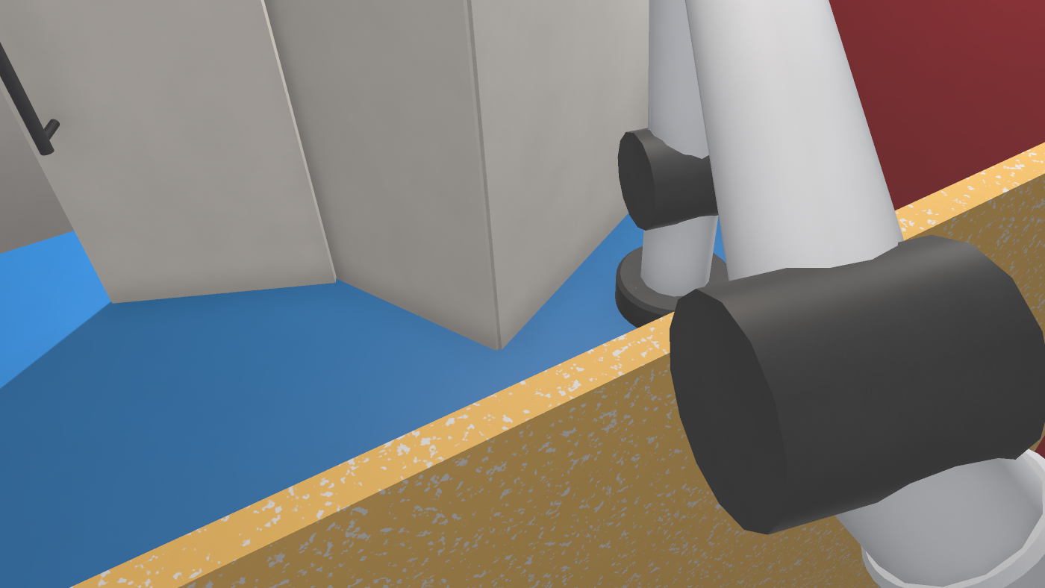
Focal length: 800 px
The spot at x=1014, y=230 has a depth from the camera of 46.1 centimeters.
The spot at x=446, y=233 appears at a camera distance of 67.5 centimeters.
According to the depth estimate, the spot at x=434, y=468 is 31.1 centimeters from the camera.
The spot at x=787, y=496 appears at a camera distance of 23.6 centimeters.
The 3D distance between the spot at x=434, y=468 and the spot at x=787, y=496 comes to 13.6 centimeters.
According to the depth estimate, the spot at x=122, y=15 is 62.1 centimeters from the camera.
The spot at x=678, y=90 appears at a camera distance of 60.9 centimeters.
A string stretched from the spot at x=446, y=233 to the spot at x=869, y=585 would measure 52.4 centimeters.
